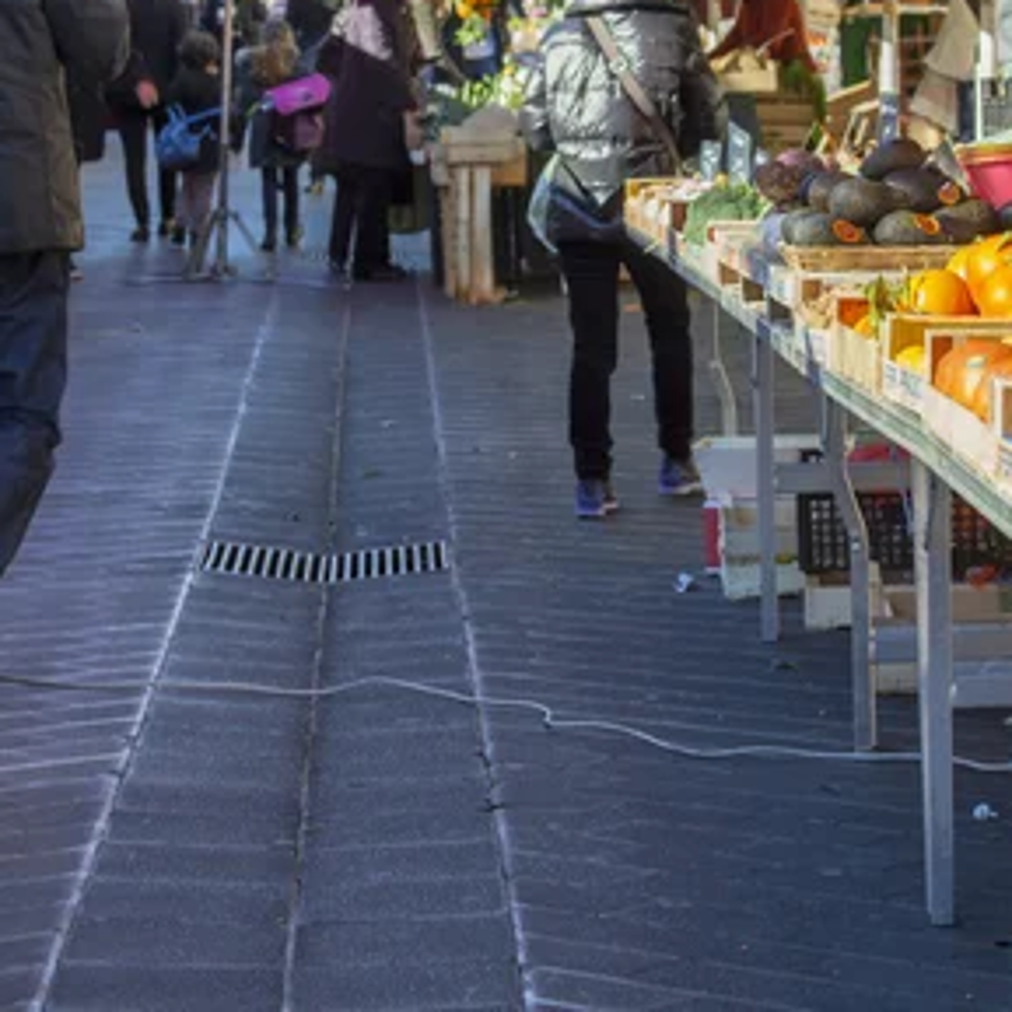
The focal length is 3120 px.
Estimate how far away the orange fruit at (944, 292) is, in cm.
551.2
